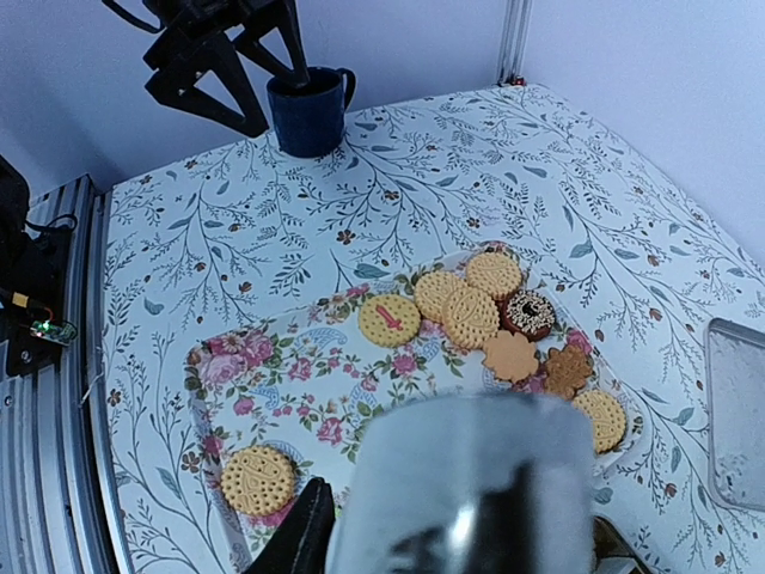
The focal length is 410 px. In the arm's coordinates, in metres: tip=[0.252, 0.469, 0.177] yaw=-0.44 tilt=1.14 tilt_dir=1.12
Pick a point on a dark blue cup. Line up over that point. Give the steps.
Dark blue cup: at (308, 113)
Spot straight below the gripper: (387, 539)
Offset right in the picture ≈ -0.078 m
Offset up in the picture ≈ 0.388 m
Picture right, in the arm's axes = (cos(yaw), sin(yaw)) = (cos(-0.44), sin(-0.44)) = (0.905, -0.426)
Picture up, in the arm's axes = (-sin(yaw), cos(yaw)) = (0.426, 0.905)
Move = offset right × picture right + offset up × picture up = -0.078 × (0.905, -0.426) + 0.388 × (0.426, 0.905) = (0.095, 0.384) m
New position = tip + move = (0.252, 0.469) + (0.095, 0.384) = (0.347, 0.853) m
Length of the move = √(0.095² + 0.384²) = 0.396 m
Lined up before moving (within 0.02 m)? 0.396 ≥ 0.02, so no
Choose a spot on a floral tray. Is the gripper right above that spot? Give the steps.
Floral tray: at (295, 383)
Spot straight below the gripper: (387, 539)
Offset right in the picture ≈ -0.064 m
Offset up in the picture ≈ 0.110 m
Picture right, in the arm's axes = (cos(yaw), sin(yaw)) = (cos(-0.44), sin(-0.44)) = (0.905, -0.426)
Picture up, in the arm's axes = (-sin(yaw), cos(yaw)) = (0.426, 0.905)
Move = offset right × picture right + offset up × picture up = -0.064 × (0.905, -0.426) + 0.110 × (0.426, 0.905) = (-0.011, 0.127) m
New position = tip + move = (0.252, 0.469) + (-0.011, 0.127) = (0.241, 0.596) m
Length of the move = √((-0.011)² + 0.127²) = 0.127 m
Lined up (within 0.02 m)? 0.127 ≥ 0.02, so no
